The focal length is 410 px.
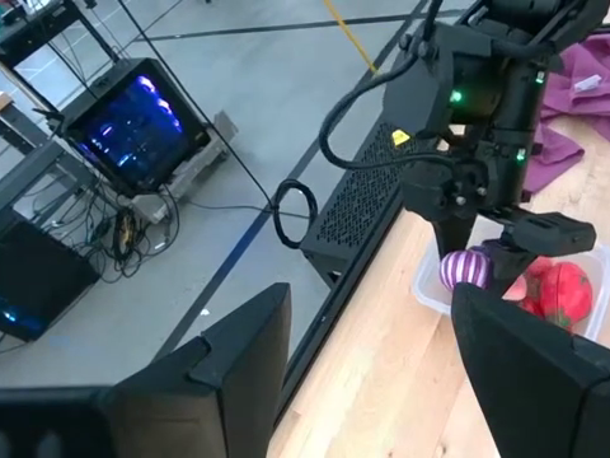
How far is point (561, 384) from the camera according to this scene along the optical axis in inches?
2.40

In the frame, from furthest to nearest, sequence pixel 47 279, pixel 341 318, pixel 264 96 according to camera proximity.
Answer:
pixel 264 96 → pixel 47 279 → pixel 341 318

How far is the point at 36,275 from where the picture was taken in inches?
85.44

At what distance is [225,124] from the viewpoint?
7.976ft

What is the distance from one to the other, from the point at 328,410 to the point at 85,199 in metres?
2.500

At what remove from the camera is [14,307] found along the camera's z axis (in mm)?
2134

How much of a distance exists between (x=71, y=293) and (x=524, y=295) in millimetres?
2433

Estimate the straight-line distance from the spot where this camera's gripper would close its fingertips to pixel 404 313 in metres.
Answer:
0.380

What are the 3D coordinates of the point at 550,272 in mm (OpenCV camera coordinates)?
(238, 42, 377)

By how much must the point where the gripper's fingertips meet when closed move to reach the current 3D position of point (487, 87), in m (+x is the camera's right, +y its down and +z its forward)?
(0.113, -0.122, 0.179)

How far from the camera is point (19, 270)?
6.960ft

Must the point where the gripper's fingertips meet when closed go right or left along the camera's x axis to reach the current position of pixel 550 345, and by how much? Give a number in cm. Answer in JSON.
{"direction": "right", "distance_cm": 2.3}

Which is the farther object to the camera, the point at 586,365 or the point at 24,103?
the point at 24,103

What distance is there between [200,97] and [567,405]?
3422mm

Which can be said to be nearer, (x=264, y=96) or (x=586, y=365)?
(x=586, y=365)

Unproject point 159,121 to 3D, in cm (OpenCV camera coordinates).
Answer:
(-76.7, -57.0, 225.2)

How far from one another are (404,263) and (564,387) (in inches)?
18.02

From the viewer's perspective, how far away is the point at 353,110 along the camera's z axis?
2.322 metres

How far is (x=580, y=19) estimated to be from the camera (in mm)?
257

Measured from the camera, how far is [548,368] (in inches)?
2.51

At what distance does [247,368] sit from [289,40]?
11.596ft

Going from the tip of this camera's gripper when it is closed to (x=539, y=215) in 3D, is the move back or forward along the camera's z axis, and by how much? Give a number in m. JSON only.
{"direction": "forward", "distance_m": 0.188}

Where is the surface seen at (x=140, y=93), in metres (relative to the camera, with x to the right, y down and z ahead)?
(-0.829, -0.686, 2.156)

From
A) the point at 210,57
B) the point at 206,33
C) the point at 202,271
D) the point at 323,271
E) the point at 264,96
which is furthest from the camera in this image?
the point at 206,33

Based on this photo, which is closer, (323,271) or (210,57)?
(323,271)

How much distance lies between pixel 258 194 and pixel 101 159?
78.5cm

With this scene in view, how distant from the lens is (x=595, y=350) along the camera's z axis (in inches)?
2.53
